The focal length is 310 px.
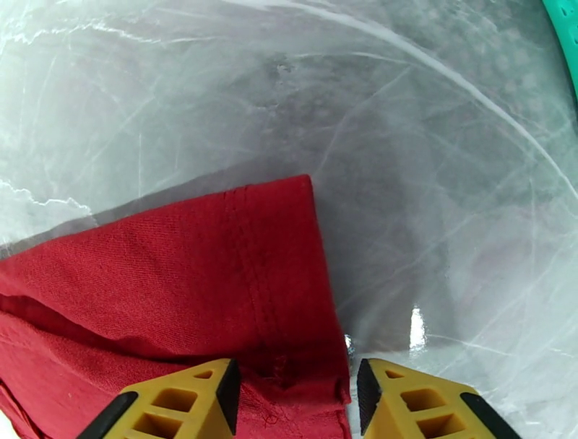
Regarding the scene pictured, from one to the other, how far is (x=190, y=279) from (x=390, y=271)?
0.205ft

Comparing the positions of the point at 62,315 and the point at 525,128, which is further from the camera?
the point at 62,315

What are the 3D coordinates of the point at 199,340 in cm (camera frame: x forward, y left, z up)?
(9.5, 3.4, -4.1)

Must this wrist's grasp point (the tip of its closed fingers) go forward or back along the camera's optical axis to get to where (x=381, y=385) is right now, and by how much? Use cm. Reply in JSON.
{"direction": "back", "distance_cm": 2.0}

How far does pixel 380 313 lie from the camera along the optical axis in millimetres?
95

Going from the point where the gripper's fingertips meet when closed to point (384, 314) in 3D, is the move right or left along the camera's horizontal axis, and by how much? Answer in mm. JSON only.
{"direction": "right", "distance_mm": 26}

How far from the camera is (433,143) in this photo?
81mm

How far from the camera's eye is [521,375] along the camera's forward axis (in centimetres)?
9.6

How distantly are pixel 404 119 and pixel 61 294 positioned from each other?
0.148 m

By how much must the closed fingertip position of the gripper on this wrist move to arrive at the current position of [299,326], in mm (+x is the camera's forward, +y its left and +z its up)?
(0, 2, 17)

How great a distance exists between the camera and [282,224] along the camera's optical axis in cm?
8.4

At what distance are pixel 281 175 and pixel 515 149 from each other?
0.077 metres

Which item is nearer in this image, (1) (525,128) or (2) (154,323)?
(1) (525,128)

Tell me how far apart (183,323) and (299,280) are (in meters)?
0.044

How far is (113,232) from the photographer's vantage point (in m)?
0.091

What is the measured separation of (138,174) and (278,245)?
0.179 feet

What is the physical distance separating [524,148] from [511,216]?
0.078 ft

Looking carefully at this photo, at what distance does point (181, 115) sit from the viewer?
0.087m

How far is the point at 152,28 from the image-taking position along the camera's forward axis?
8.0cm

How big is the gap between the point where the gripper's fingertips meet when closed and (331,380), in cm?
1.3

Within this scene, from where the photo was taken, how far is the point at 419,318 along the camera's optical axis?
0.094 metres

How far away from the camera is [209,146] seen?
88 mm

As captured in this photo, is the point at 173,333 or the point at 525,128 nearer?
the point at 525,128

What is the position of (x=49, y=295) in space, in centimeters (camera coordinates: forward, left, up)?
(9.8, 11.3, -3.4)

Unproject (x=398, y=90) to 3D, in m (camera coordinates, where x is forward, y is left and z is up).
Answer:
(0.079, -0.029, 0.038)
